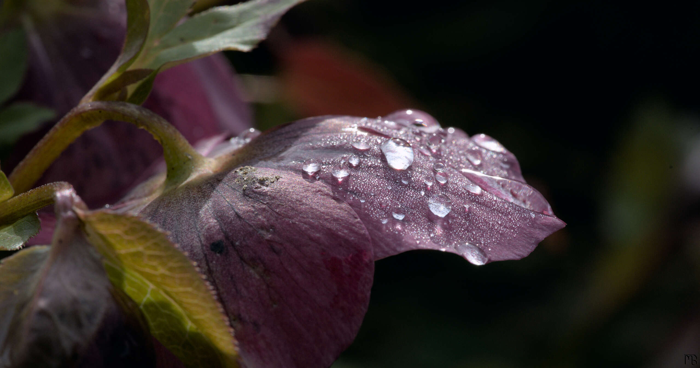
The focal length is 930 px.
the curved stem located at [95, 118] camera depth (cm)	9.6
the spot at pixel [140, 307] depth estimate (cm)	8.9
Distance (the spot at pixel [206, 34], the curved stem located at [95, 118]) (cm)	1.8
camera-to-spot at pixel [356, 275] distance (cm)	8.9
measured depth of the spot at pixel [206, 34] (cm)	10.8
line length the spot at pixel [140, 307] to the spot at pixel [295, 315] (cm)	1.5
measured depth of the spot at pixel [295, 315] (cm)	8.8
